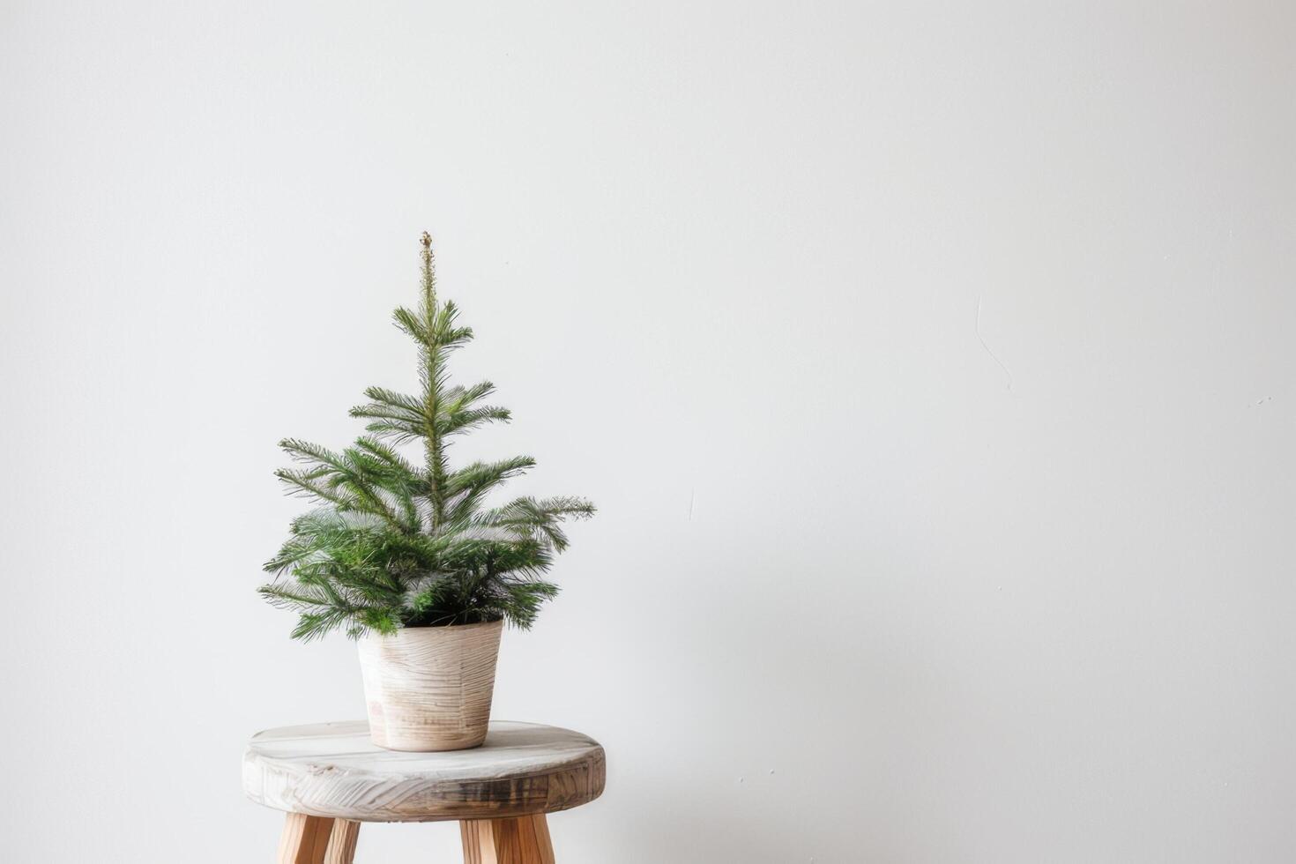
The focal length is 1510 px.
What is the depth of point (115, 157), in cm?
165.9
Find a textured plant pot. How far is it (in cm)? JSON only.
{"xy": [430, 685], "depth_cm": 132.9}
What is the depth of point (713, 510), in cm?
164.9
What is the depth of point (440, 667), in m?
1.329
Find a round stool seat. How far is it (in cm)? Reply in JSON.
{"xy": [420, 778], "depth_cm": 123.1}
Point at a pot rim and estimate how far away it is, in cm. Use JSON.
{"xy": [433, 629], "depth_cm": 132.3}
